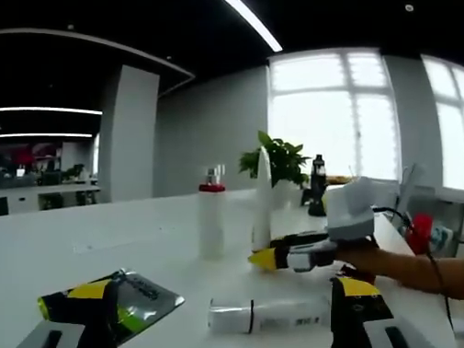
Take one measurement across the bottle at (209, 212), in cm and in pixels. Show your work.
Real size: about 4.1 cm
Opposite edges: (198, 212), (222, 213)
Apparent size = sqrt((222 - 198)^2 + (213 - 212)^2) = 24 px
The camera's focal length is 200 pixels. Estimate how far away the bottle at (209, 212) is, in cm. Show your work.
Depth = focal length * real size / apparent size = 200 * 4.1 / 24 = 34.2 cm
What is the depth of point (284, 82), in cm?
216.5
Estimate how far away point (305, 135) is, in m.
2.103
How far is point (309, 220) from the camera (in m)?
0.618
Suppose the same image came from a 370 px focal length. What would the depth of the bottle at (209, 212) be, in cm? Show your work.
Depth = focal length * real size / apparent size = 370 * 4.1 / 24 = 63.2 cm
